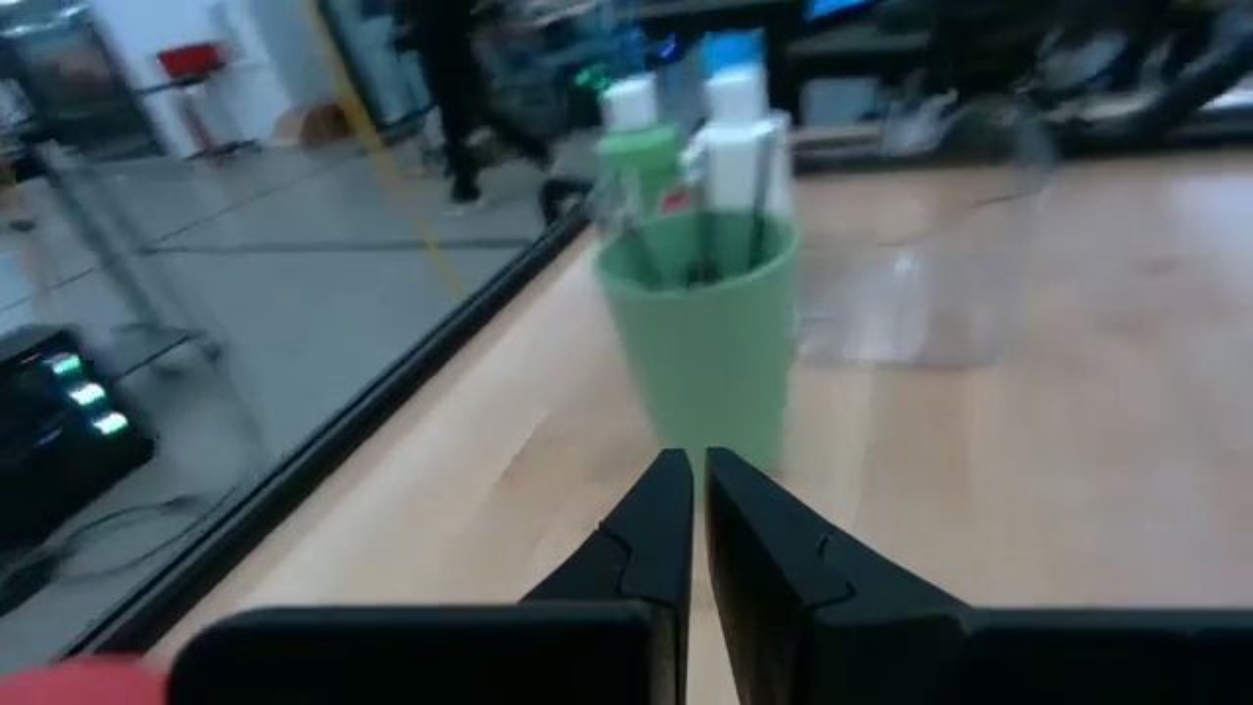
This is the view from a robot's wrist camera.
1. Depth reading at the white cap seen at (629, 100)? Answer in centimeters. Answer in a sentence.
Seen from the camera, the white cap seen at (629, 100) lies at a depth of 36.3 cm.
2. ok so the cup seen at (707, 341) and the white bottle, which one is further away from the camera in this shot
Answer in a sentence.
Of the cup seen at (707, 341) and the white bottle, the one with the larger depth is the white bottle.
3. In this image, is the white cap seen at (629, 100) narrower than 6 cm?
Yes.
